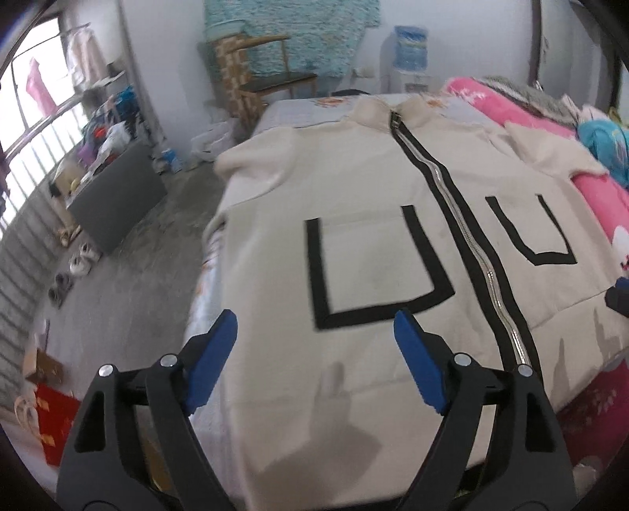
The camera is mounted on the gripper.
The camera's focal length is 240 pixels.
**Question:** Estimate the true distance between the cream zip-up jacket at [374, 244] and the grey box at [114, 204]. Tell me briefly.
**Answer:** 135.9 cm or so.

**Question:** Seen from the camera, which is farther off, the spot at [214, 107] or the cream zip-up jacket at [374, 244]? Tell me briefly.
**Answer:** That's the spot at [214, 107].

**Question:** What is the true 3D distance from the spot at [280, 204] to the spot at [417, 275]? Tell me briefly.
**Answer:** The distance is about 15.9 cm.

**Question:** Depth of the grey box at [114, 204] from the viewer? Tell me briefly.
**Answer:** The grey box at [114, 204] sits about 94.0 cm away.

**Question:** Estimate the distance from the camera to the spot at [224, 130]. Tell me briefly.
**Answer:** It's 136.9 cm away.

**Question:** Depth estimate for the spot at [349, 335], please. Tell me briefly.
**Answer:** Looks like 17.3 cm.

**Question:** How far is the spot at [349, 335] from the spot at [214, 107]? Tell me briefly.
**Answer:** My estimate is 197.8 cm.

